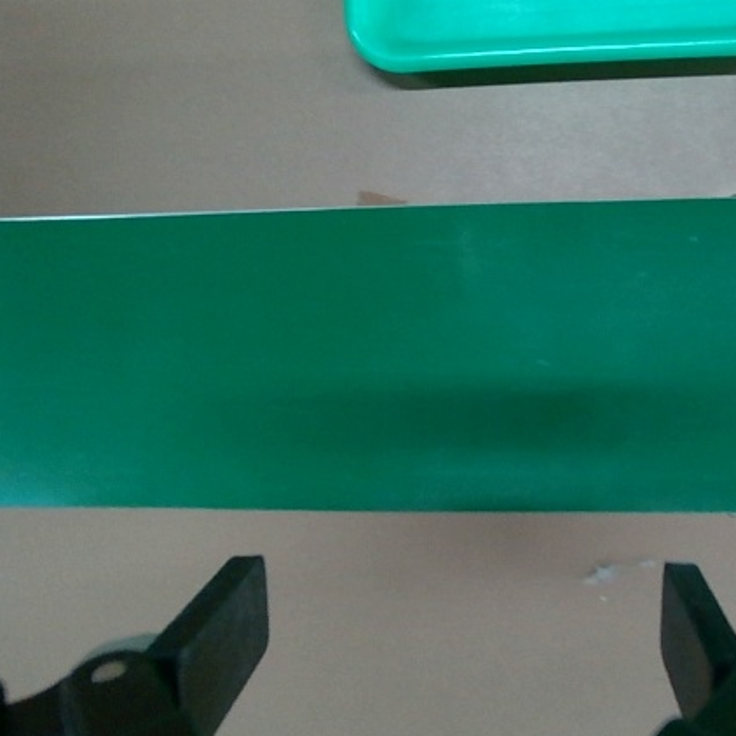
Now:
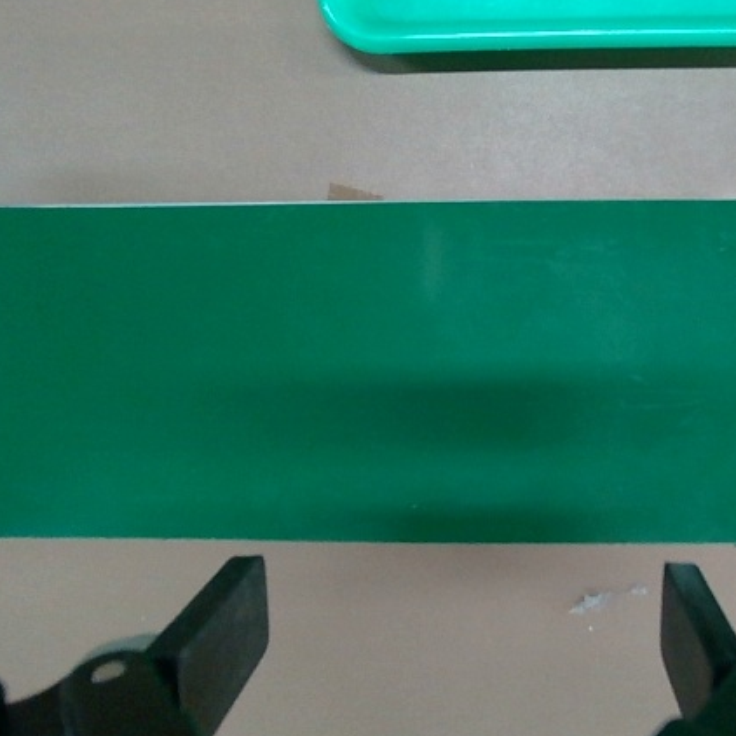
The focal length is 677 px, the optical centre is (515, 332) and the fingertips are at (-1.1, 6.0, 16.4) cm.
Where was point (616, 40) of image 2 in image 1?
[617, 54]
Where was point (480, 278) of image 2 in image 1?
[490, 275]
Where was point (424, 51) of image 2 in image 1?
[442, 69]
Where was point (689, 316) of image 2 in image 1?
[683, 306]
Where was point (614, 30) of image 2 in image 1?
[616, 44]
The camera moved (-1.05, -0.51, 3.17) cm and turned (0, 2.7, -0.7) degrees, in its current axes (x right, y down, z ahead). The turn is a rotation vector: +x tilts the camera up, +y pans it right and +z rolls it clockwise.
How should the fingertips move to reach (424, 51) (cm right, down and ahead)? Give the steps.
Match in image 1: (442, 69)
Lens distortion: small
Without the rotation = (442, 69) rotated by (0, -2.7, 0.7) degrees = (413, 66)
Disparity in y = 66 − 51 = 15 px
Pixels from centre = 66 − 332 = -266 px
Depth = (focal length × move down − pixels from centre × move ahead) / disparity = (677 × (-0.51) − (-266) × 3.17) / 15 = (-345.27 − (-843.22)) / 15 = 497.95 / 15 = 33.2 cm
Right of the camera = (x − centre x) × depth / focal length = (424 − 515) × 33.2 / 677 = -4.5 cm
Down from the camera = (y − centre y) × depth / focal length = (51 − 332) × 33.2 / 677 = -13.8 cm
From the fingertips = (right, down, depth) − fingertips = (-4.5, -13.8, 33.2) − (-1.1, 6.0, 16.4) = (-3.4, -19.8, 16.8) cm
Between the fingers? no
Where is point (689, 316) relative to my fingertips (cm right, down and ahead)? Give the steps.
Match in image 1: (683, 306)
Lens distortion: small
Without the rotation = (683, 306) rotated by (0, -2.7, 0.7) degrees = (650, 308)
Disparity in x = 650 − 689 = -39 px
Pixels from centre = 650 − 515 = 135 px
Depth = (focal length × move right − pixels from centre × move ahead) / disparity = (677 × (-1.05) − 135 × 3.17) / (-39) = (-710.85 − 427.95) / (-39) = -1138.8 / (-39) = 29.2 cm
Right of the camera = (x − centre x) × depth / focal length = (689 − 515) × 29.2 / 677 = 7.5 cm
Down from the camera = (y − centre y) × depth / focal length = (316 − 332) × 29.2 / 677 = -0.7 cm
From the fingertips = (right, down, depth) − fingertips = (7.5, -0.7, 29.2) − (-1.1, 6.0, 16.4) = (8.6, -6.7, 12.8) cm
Between the fingers? no
